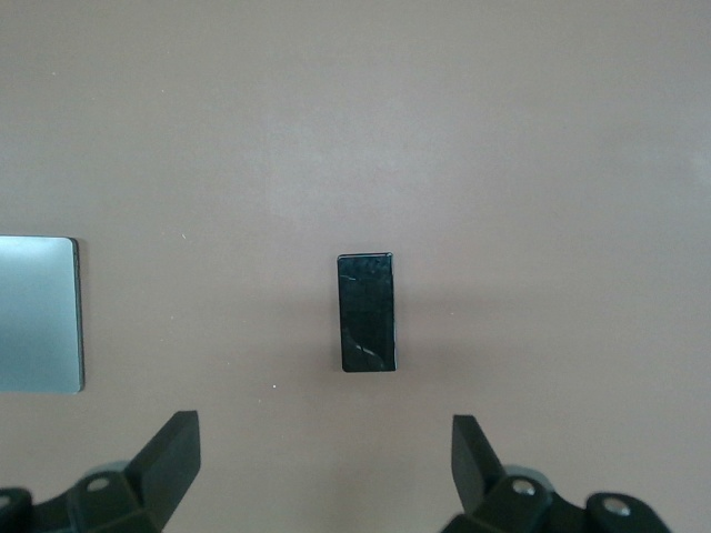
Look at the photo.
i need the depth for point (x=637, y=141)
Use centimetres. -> 54.6
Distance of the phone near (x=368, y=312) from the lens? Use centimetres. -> 56.1
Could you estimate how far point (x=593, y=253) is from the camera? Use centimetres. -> 56.2
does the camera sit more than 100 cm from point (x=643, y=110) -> no
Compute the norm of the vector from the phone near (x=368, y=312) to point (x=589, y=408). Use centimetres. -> 33.2
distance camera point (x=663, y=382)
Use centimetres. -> 57.9
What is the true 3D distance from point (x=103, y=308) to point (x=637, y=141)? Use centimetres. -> 73.3
